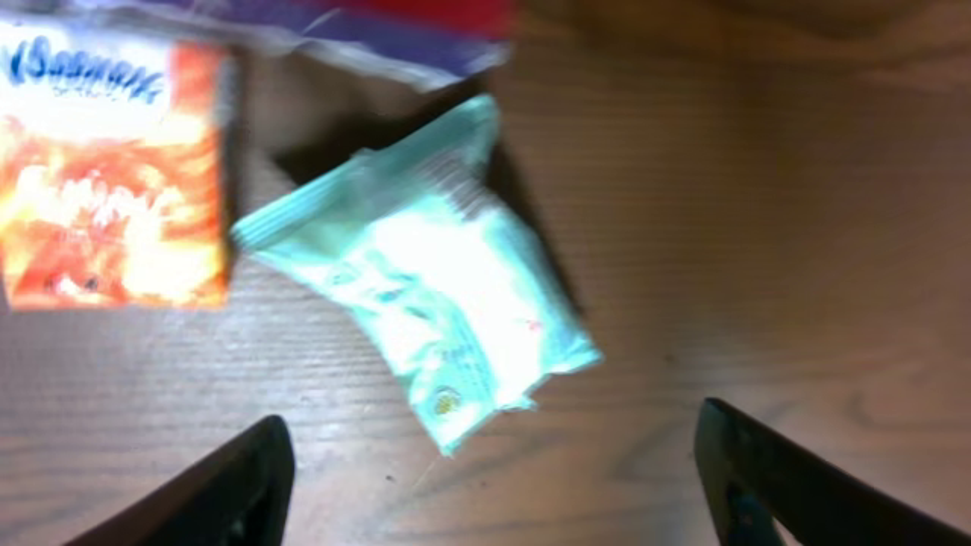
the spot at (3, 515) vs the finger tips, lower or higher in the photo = lower
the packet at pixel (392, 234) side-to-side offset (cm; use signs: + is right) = -2.7
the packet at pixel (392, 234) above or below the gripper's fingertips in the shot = above
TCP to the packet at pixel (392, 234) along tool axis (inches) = 2.7
